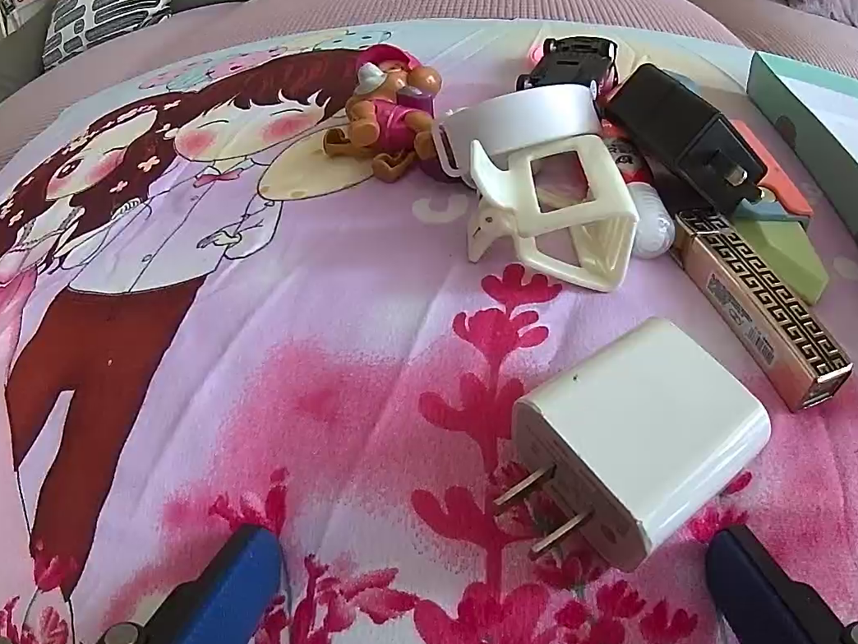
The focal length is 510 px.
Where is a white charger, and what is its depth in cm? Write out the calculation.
Location: (645, 433)
Edge pixels: (555, 376), (686, 521)
Size in the image = sqrt((686 - 555)^2 + (521 - 376)^2) = 195 px
Actual size ≈ 3.9 cm
Depth = focal length * actual size / size in the image = 510 * 3.9 / 195 = 10.2 cm
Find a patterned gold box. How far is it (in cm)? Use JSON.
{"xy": [764, 305], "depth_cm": 13.1}
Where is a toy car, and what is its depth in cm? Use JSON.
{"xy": [571, 58], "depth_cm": 20.2}
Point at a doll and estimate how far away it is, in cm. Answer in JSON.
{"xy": [386, 120], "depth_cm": 18.0}
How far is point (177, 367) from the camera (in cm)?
13.3
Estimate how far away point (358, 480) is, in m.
0.113
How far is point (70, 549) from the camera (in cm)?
9.8
